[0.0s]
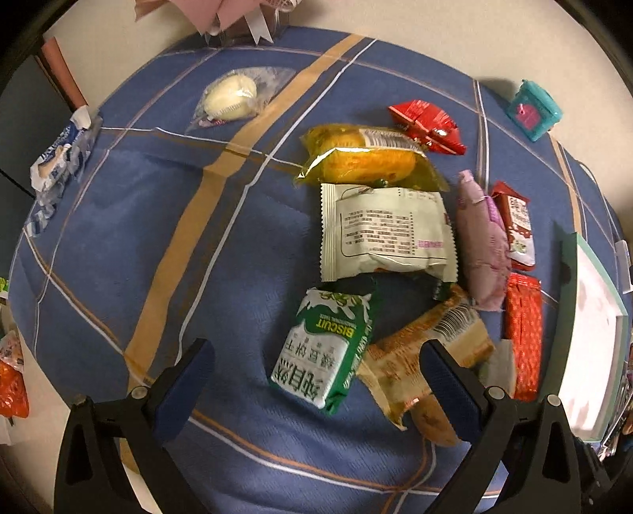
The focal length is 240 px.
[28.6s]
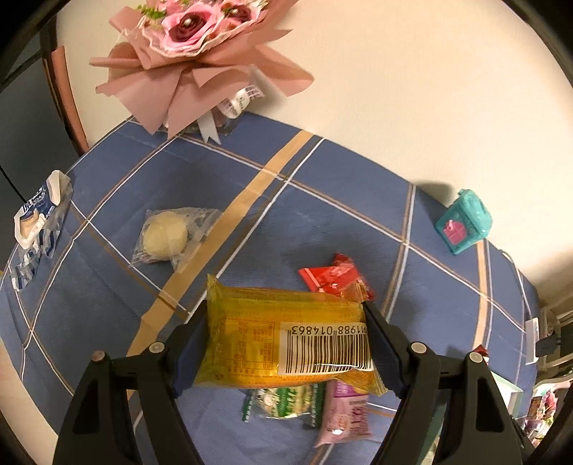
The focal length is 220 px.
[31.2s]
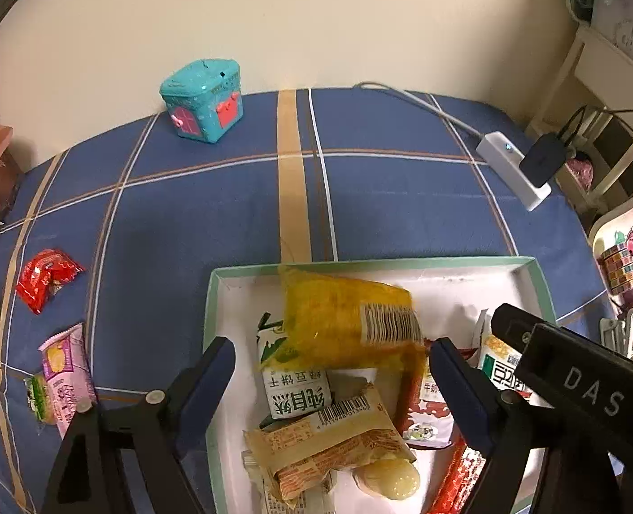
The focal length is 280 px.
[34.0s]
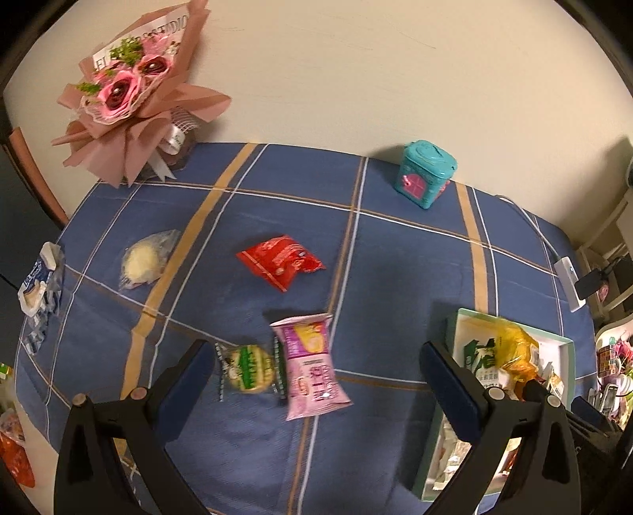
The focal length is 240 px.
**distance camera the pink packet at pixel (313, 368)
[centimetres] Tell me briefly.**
Approximately 20.7 cm.

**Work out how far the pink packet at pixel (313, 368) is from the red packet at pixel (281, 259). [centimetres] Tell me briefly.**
My estimate is 11.6 cm.

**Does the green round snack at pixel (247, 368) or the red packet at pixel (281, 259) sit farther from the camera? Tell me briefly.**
Farther: the red packet

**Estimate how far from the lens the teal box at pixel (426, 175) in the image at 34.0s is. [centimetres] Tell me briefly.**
Roughly 30.8 cm.

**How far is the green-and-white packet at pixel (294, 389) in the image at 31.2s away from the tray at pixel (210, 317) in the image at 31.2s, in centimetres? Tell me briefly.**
roughly 7.4 cm

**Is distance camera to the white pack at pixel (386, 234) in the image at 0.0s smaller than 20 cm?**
Yes.

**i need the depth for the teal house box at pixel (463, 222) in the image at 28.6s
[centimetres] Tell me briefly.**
Depth: 25.8 cm.

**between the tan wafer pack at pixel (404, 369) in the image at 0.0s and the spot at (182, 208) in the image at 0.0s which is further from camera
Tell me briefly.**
The spot at (182, 208) in the image at 0.0s is the farther one.

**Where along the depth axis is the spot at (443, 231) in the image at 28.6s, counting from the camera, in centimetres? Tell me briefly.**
Its depth is about 30.2 cm.

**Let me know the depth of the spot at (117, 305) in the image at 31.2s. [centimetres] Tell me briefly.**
About 19.8 cm from the camera.

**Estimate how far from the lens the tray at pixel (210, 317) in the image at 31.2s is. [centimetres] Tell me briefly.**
It's about 17.6 cm away.

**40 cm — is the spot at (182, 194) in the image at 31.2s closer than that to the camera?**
Yes.

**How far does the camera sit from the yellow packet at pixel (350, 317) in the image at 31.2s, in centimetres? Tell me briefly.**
Its depth is about 13.7 cm.

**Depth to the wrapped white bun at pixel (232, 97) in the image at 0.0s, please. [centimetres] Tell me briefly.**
About 17.1 cm.

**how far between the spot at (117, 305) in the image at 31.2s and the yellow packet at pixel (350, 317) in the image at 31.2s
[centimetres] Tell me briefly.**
My estimate is 20.6 cm.

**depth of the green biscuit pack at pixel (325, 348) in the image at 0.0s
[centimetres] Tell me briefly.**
Somewhere near 11.7 cm.

